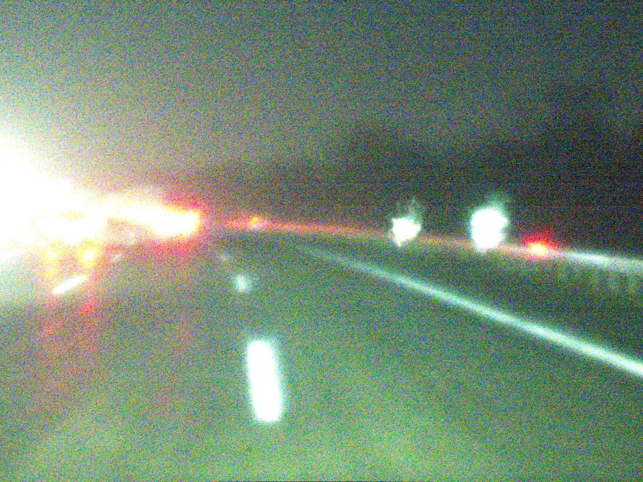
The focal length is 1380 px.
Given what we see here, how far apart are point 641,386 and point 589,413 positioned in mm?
2222

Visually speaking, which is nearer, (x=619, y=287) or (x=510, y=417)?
(x=510, y=417)

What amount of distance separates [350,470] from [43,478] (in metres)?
1.84

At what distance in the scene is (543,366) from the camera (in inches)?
565

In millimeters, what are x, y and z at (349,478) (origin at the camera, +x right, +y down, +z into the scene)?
(168, 1400, 8190)

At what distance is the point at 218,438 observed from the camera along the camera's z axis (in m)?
9.56

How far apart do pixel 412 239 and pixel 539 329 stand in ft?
119

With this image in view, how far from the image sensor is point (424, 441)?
9433 mm

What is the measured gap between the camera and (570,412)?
11.0 m

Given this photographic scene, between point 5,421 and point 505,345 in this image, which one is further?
point 505,345

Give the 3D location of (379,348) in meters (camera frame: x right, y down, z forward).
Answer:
(0.67, 1.23, 15.82)

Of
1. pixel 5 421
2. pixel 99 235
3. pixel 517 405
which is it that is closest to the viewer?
pixel 5 421

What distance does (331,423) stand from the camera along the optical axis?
33.4ft

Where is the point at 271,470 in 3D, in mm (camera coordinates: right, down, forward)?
(-300, 1384, 8351)

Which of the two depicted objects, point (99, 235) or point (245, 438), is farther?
point (99, 235)

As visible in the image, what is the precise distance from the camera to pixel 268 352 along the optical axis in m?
15.5

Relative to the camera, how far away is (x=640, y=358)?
14.6m

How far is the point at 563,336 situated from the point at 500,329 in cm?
125

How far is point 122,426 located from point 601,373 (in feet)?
17.6

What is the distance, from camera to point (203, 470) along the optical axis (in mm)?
8269

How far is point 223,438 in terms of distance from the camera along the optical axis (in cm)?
928

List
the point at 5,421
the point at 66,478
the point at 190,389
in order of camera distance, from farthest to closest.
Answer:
the point at 190,389
the point at 5,421
the point at 66,478

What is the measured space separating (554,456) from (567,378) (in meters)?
4.49
